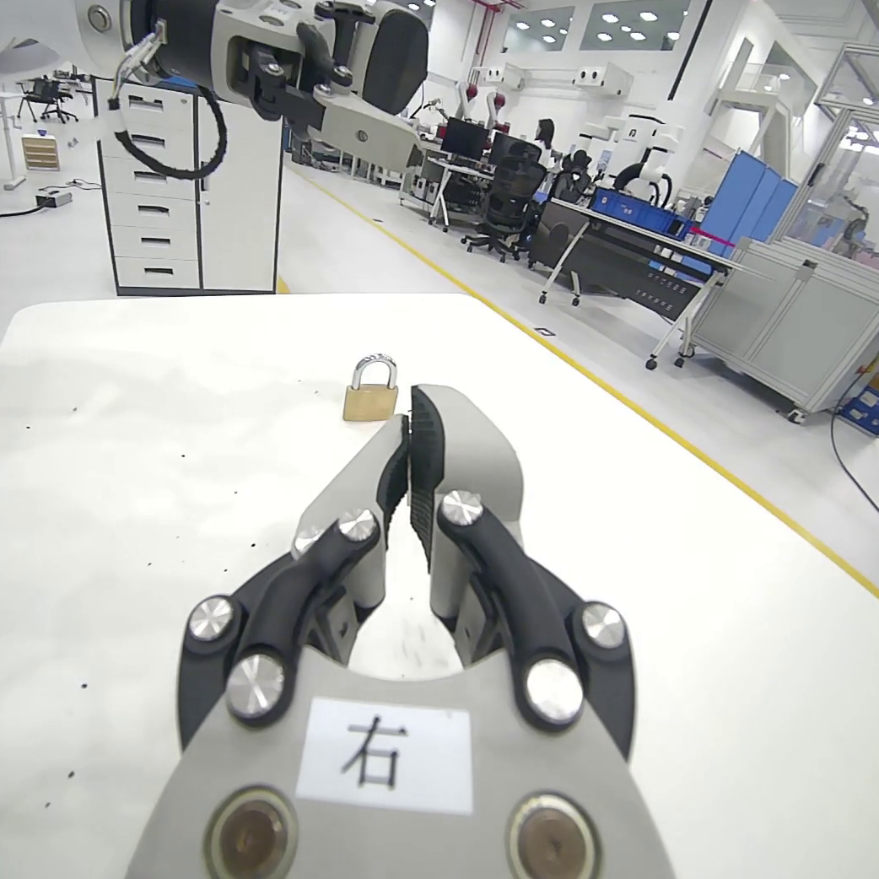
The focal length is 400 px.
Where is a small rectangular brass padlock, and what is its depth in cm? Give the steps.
Pixel: (364, 401)
Edges: (351, 385), (397, 392)
Apparent size = sqrt((397 - 351)^2 + (392 - 385)^2) = 47 px
Actual size: about 4.0 cm
Distance from the camera = focal length * actual size / apparent size = 400 * 4.0 / 47 = 34.0 cm
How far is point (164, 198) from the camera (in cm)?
182.7
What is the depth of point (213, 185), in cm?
189.4
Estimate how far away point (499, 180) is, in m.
4.324
